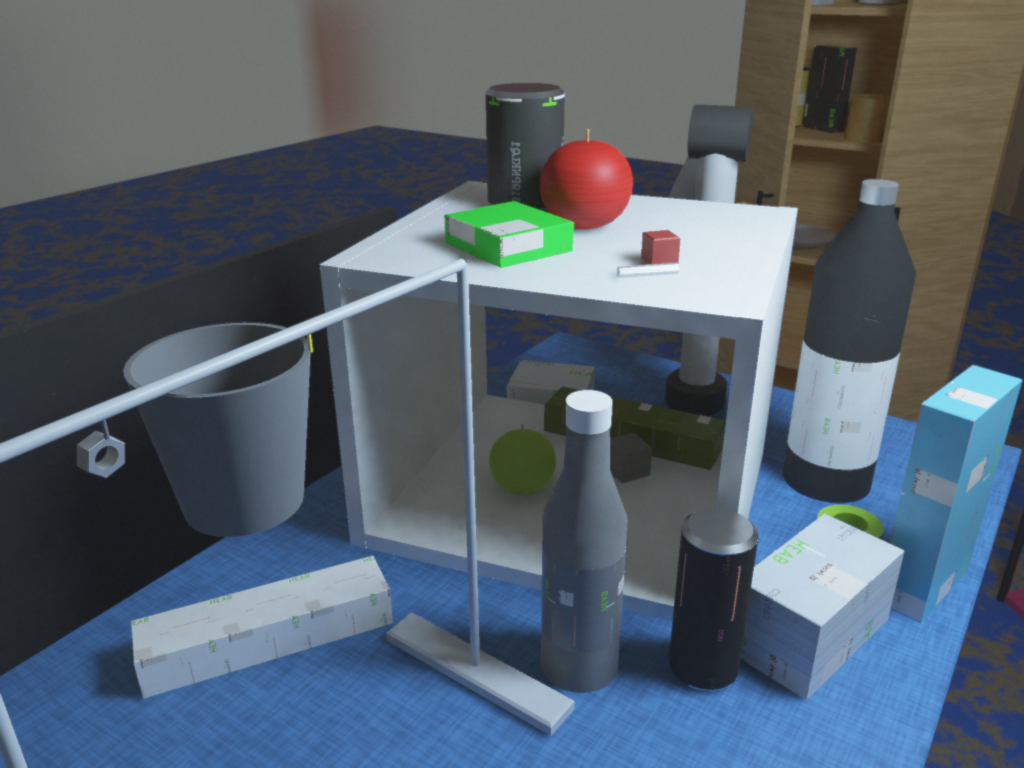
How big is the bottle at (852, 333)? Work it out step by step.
Actual span ≈ 31.6 cm
Opposite edges: (819, 500), (883, 180)
Span in the image = √((883 − 819)² + (500 − 180)²) = 326 px
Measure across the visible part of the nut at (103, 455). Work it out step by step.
Actual span ≈ 2.0 cm
Opposite edges: (77, 445), (123, 463)
Span in the image = √((123 − 77)² + (463 − 445)²) = 49 px
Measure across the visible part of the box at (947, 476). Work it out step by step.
Actual span ≈ 21.2 cm
Opposite edges: (908, 616), (978, 367)
Span in the image = √((978 − 908)² + (616 − 367)²) = 259 px
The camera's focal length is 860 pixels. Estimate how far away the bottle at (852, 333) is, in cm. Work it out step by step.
Depth = focal length × actual span ÷ span in the image = 860 × 31.6 ÷ 326 = 83.4 cm
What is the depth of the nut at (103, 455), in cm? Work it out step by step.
Depth = focal length × actual span ÷ span in the image = 860 × 2.0 ÷ 49 = 35.1 cm
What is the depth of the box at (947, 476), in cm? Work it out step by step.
Depth = focal length × actual span ÷ span in the image = 860 × 21.2 ÷ 259 = 70.4 cm
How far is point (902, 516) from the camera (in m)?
0.691
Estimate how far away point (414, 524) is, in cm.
81.2
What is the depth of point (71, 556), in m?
1.045
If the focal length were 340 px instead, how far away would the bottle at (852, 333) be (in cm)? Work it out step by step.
Depth = focal length × actual span ÷ span in the image = 340 × 31.6 ÷ 326 = 33.0 cm
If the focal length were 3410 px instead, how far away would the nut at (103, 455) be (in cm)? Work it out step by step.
Depth = focal length × actual span ÷ span in the image = 3410 × 2.0 ÷ 49 = 139.2 cm
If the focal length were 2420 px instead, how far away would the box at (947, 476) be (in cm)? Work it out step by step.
Depth = focal length × actual span ÷ span in the image = 2420 × 21.2 ÷ 259 = 198.1 cm
